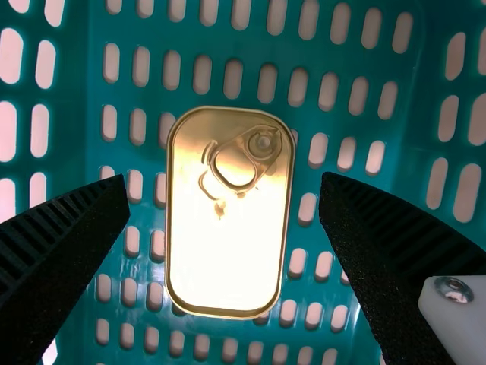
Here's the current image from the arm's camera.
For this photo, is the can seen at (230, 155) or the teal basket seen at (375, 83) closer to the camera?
The can
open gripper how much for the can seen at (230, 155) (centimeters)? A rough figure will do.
6 centimeters
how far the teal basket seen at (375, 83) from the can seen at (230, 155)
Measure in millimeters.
103 millimeters
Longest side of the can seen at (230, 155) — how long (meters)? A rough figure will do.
0.10 meters
